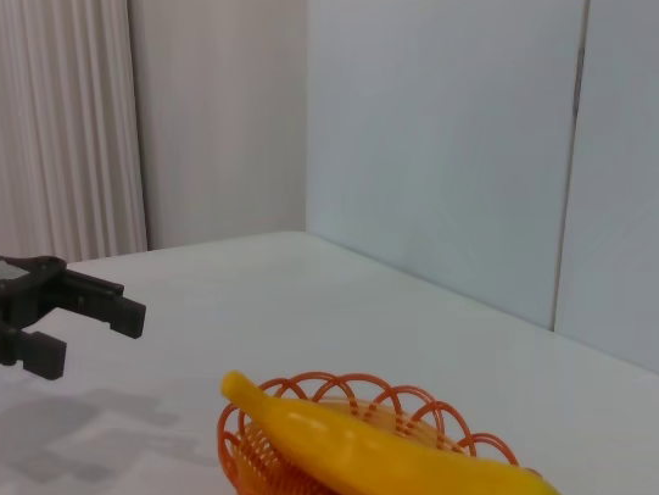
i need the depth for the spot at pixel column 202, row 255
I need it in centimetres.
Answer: 82.5 centimetres
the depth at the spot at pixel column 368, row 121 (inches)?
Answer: 30.5 inches
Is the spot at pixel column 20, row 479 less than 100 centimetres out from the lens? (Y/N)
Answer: Y
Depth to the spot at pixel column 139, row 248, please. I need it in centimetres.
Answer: 172.4 centimetres
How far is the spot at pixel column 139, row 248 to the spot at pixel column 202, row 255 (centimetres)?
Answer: 94.7 centimetres
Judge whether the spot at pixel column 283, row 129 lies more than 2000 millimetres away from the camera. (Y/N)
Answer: N
